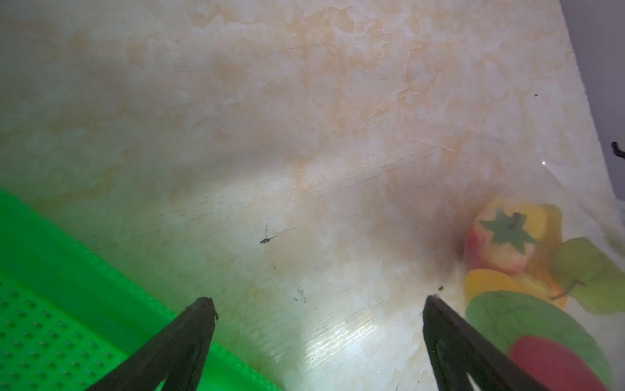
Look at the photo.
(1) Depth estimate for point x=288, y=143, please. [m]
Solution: 0.213 metres
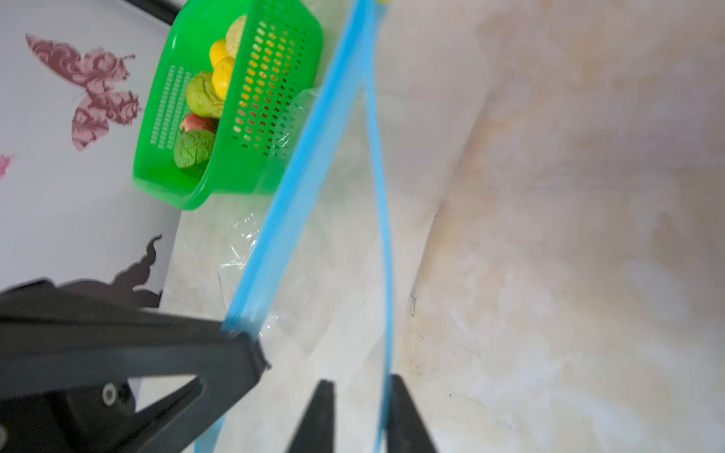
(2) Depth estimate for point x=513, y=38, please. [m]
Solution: 0.203 metres
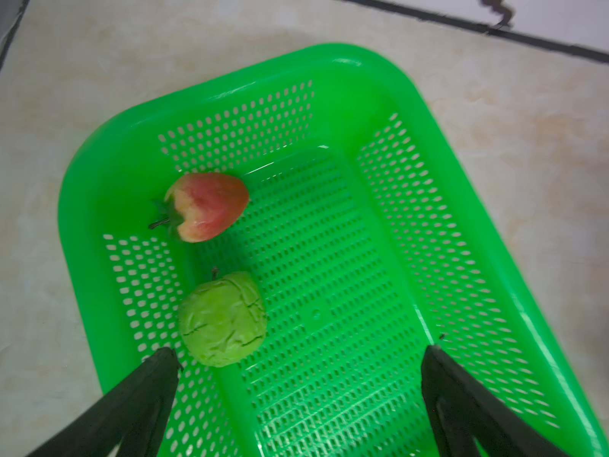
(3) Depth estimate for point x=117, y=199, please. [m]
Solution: 0.181 metres
